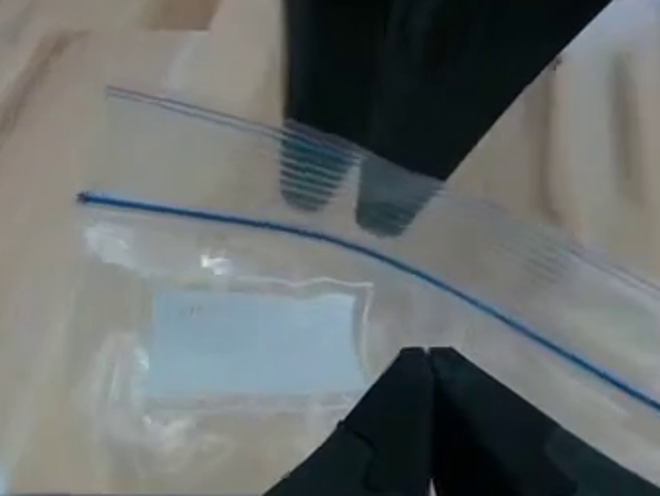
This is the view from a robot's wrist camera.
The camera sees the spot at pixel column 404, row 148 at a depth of 136 millimeters.
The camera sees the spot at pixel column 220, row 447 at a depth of 201 millimeters.
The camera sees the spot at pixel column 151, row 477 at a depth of 198 millimeters.
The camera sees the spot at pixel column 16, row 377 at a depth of 224 millimeters.
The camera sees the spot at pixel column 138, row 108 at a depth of 300 millimeters.
